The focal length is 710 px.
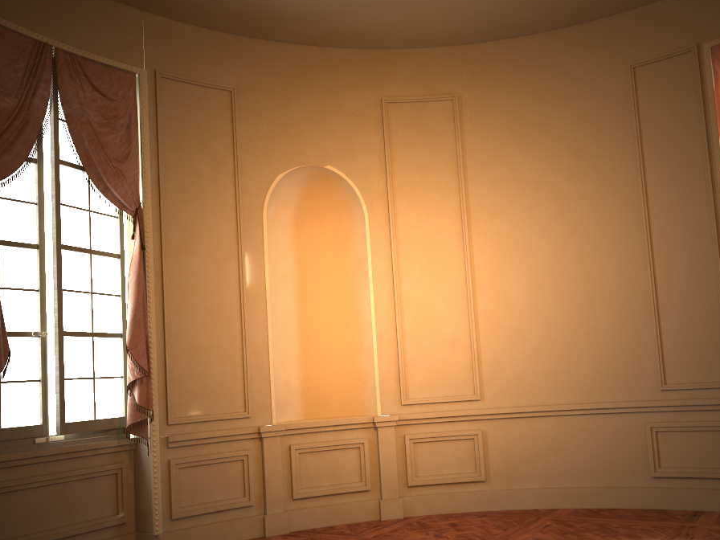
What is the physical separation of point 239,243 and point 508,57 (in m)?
3.01

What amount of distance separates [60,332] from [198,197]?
155 cm

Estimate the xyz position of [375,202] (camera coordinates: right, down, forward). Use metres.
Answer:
(0.14, -0.61, 6.52)

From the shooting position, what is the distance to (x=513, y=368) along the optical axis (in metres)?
6.25

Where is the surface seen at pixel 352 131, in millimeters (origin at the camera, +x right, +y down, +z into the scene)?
(-66, -1260, 6587)

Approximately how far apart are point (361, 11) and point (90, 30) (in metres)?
2.13

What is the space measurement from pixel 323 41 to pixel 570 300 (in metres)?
3.21

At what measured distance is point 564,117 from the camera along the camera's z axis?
21.0 ft

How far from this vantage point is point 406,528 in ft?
18.5

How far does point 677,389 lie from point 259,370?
3450 millimetres

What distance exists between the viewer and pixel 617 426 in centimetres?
591

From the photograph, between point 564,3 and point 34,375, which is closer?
point 34,375

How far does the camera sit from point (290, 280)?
6644mm

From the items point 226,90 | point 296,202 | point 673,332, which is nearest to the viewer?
point 673,332

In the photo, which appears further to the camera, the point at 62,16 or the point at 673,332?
the point at 673,332

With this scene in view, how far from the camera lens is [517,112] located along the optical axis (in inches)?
258

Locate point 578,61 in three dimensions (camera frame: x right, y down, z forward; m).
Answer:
(1.96, -1.86, 6.41)

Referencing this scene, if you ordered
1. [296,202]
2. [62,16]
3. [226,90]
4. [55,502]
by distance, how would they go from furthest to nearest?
[296,202]
[226,90]
[62,16]
[55,502]

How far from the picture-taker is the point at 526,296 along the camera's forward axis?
20.7 feet

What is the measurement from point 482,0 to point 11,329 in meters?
4.40

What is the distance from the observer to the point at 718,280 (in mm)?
5573

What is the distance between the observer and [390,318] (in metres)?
6.37

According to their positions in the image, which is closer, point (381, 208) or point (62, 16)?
point (62, 16)
